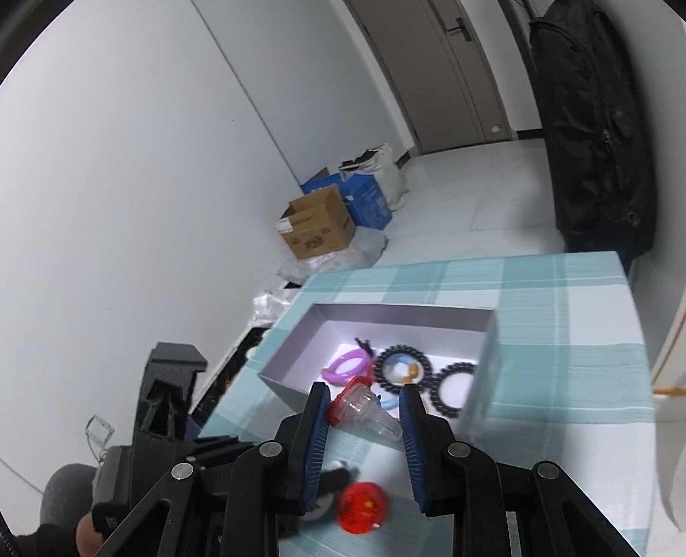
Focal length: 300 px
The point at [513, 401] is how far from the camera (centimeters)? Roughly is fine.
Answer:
18 centimeters, roughly.
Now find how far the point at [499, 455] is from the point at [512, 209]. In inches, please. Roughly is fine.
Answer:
About 50 inches.
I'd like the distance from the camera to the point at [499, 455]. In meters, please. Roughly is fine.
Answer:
That's 0.15 meters.
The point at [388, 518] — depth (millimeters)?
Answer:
Looks like 152 millimeters.
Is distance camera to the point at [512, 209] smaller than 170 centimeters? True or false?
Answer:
true
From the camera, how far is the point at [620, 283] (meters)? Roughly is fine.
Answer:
The depth is 0.20 meters.
